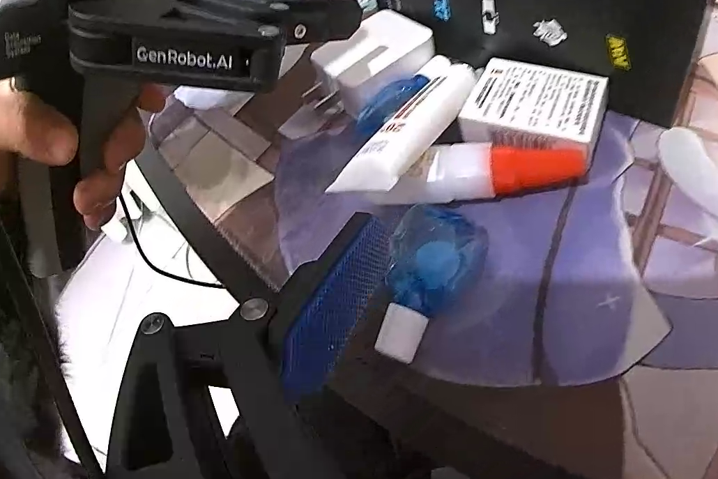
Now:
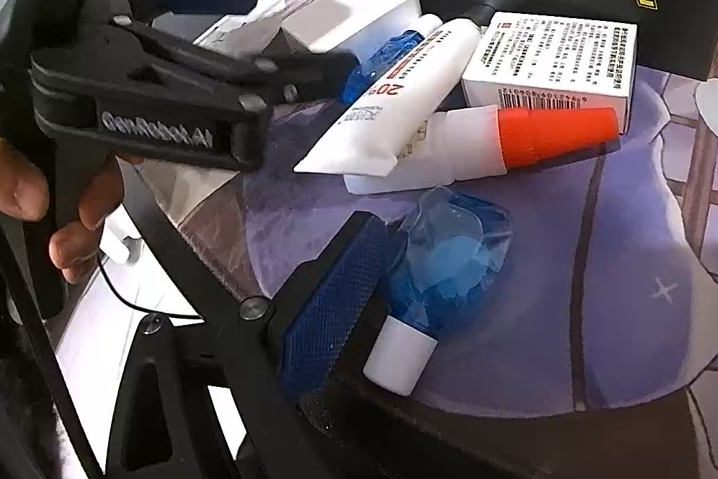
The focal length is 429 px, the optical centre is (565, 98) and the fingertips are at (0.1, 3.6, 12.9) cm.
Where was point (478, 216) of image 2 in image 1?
[451, 226]
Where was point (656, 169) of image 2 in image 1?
[615, 202]
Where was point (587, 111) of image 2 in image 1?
[557, 152]
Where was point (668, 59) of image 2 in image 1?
[638, 108]
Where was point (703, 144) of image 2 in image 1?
[658, 185]
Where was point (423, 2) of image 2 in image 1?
[437, 42]
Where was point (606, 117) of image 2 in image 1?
[573, 158]
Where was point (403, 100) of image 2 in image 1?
[405, 134]
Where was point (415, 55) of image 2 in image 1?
[418, 98]
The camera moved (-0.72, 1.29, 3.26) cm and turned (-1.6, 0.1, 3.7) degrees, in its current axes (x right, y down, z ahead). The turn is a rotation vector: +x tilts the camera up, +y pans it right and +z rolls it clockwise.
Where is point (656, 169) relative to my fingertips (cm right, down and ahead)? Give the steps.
Match in image 1: (615, 202)
Lens distortion: small
Corrected for the turn = (615, 202) rotated by (1.6, -0.1, -3.7) degrees = (620, 186)
Shift in x = 620 − 656 = -36 px
Pixels from centre = 620 − 565 = 55 px
Depth = (focal length × move right − pixels from centre × move ahead) ÷ shift = (429 × (-0.72) − 55 × 3.26) ÷ (-36) = (-308.88 − 179.3) ÷ (-36) = -488.18 ÷ (-36) = 13.6 cm
Right of the camera = (x − centre x) × depth ÷ focal length = (656 − 565) × 13.6 ÷ 429 = 2.9 cm
Down from the camera = (y − centre y) × depth ÷ focal length = (169 − 98) × 13.6 ÷ 429 = 2.3 cm
Offset = (right, down, depth) − fingertips = (2.9, 2.3, 13.6) − (0.1, 3.6, 12.9) = (2.8, -1.3, 0.7) cm
If I closed now, would that point be between the fingertips? maybe
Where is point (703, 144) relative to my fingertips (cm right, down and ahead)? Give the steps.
Match in image 1: (658, 185)
Lens distortion: small
Corrected for the turn = (658, 185) rotated by (1.6, -0.1, -3.7) degrees = (662, 166)
Shift in x = 662 − 703 = -41 px
Pixels from centre = 662 − 565 = 97 px
Depth = (focal length × move right − pixels from centre × move ahead) ÷ shift = (429 × (-0.72) − 97 × 3.26) ÷ (-41) = (-308.88 − 316.22) ÷ (-41) = -625.1 ÷ (-41) = 15.2 cm
Right of the camera ≈ 5.1 cm
Down from the camera ≈ 1.7 cm
Offset = (right, down, depth) − fingertips = (5.1, 1.7, 15.2) − (0.1, 3.6, 12.9) = (5.0, -1.9, 2.3) cm
If I closed now, would that point be between the fingertips? no
